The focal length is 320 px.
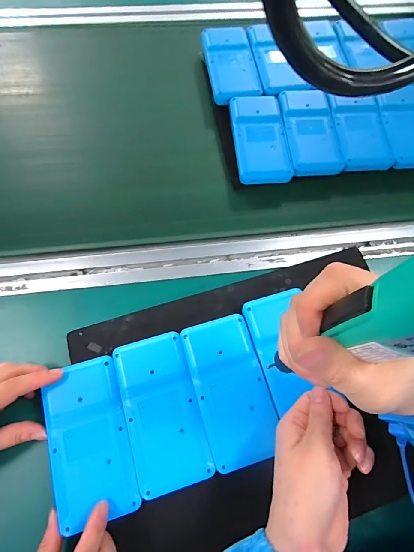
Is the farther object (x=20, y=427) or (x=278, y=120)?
(x=278, y=120)

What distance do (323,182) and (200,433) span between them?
0.352 metres

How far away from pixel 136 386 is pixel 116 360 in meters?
0.033

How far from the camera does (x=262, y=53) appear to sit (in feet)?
1.594

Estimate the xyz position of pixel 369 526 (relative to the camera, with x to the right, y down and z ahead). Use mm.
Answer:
(155, 239, 302)

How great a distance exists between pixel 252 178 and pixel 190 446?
12.54 inches

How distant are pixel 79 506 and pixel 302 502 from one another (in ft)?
0.618

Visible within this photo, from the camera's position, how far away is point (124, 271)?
385 mm

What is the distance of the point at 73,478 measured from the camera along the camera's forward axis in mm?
279

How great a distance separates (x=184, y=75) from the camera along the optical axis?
497 mm

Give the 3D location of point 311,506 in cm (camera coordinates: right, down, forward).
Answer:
(7.4, 16.2, 22.2)

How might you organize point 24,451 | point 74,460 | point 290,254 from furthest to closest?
point 290,254 > point 24,451 > point 74,460

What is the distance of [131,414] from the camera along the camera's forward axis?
301 millimetres

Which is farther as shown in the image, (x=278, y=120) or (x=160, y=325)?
(x=278, y=120)

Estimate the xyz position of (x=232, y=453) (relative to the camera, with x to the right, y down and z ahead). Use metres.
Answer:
(0.024, 0.164, 0.293)

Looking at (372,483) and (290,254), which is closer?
(372,483)

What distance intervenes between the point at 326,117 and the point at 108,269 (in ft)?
1.197

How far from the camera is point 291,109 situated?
0.445 meters

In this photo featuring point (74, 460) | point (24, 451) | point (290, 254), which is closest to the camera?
point (74, 460)

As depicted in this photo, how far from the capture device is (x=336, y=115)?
0.450m

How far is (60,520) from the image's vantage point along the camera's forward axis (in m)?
0.269

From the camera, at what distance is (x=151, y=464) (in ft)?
0.948

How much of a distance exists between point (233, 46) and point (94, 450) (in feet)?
1.846
